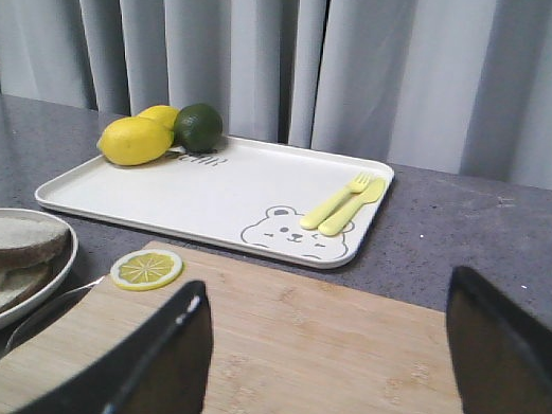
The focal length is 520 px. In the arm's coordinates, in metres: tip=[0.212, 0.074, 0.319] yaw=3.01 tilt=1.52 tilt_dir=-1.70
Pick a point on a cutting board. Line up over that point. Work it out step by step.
Cutting board: pixel (304, 351)
Where the gripper would land: below the image
Offset right in the image ~ -0.016 m
Offset up in the image ~ 0.204 m
Image right, in the arm's axes = (cos(yaw), sin(yaw)) = (cos(3.01), sin(3.01)) = (-0.991, 0.131)
Image up, in the arm's axes = (-sin(yaw), cos(yaw)) = (-0.131, -0.991)
Move = offset right * image right + offset up * image up = -0.016 * (-0.991, 0.131) + 0.204 * (-0.131, -0.991) = (-0.011, -0.204) m
Target = tip + move = (0.212, 0.074) + (-0.011, -0.204) = (0.201, -0.130) m
Length of the move = sqrt((-0.011)**2 + (-0.204)**2) = 0.204 m
Lined up before moving (within 0.02 m)? 0.204 >= 0.02, so no
